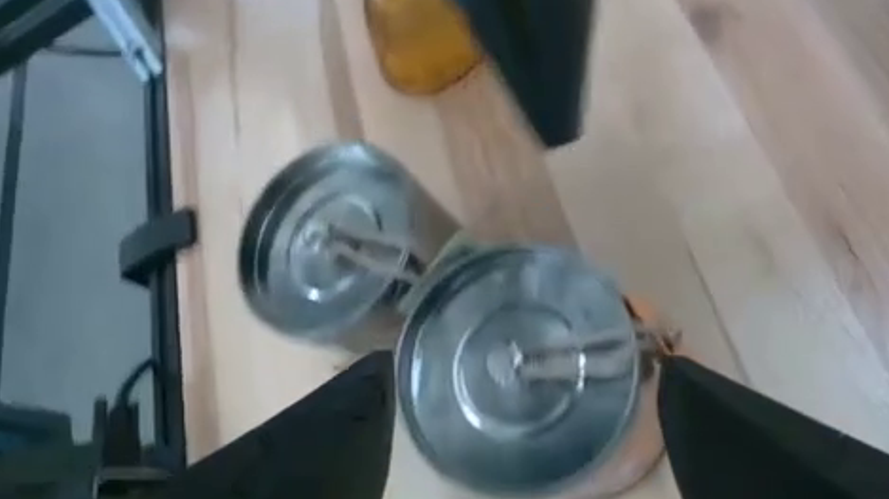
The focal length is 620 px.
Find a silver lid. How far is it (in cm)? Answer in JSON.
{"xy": [514, 431], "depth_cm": 16.9}
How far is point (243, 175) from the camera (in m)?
0.371
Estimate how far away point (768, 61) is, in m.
0.269
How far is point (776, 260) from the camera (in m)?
0.241
